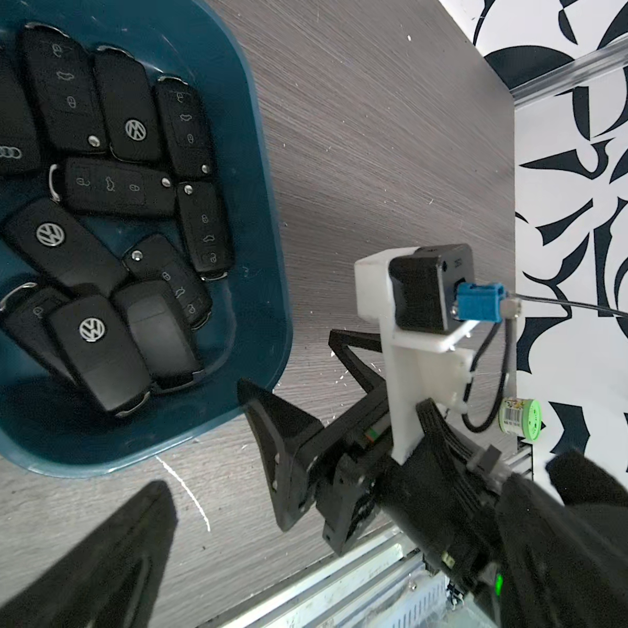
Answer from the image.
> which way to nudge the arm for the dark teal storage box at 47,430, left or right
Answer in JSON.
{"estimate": "left"}
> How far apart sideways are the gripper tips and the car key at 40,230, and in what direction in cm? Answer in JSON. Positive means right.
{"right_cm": -15.8}
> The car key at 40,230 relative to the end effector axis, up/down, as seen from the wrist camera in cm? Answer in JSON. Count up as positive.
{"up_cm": 3.5}
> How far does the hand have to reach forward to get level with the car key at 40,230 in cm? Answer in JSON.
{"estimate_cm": 12.4}
